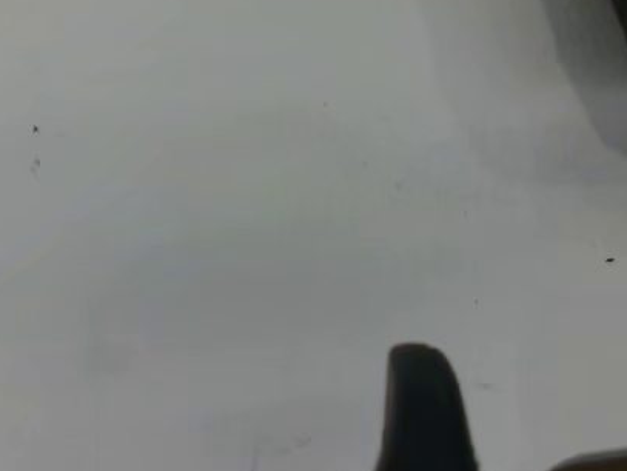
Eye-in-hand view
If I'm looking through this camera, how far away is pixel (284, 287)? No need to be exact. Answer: Around 18 inches
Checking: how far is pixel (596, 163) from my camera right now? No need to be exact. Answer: Around 20 inches
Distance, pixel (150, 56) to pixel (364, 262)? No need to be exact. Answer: Around 7 inches
